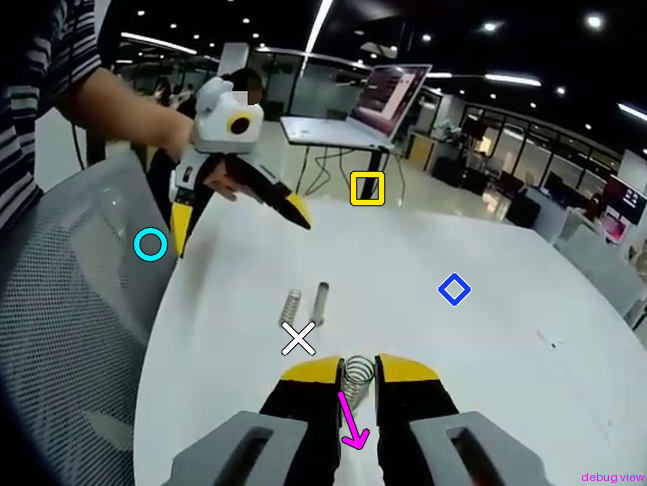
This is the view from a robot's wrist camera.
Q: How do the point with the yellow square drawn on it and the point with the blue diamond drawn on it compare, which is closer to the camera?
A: point with the blue diamond drawn on it
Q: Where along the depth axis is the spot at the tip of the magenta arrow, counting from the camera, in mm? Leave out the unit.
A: 159
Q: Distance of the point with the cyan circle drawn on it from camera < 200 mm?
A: nope
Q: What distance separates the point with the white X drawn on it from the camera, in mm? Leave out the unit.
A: 257
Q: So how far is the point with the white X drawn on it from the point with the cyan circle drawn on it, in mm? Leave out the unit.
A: 235
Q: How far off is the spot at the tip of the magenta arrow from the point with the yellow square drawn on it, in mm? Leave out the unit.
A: 802
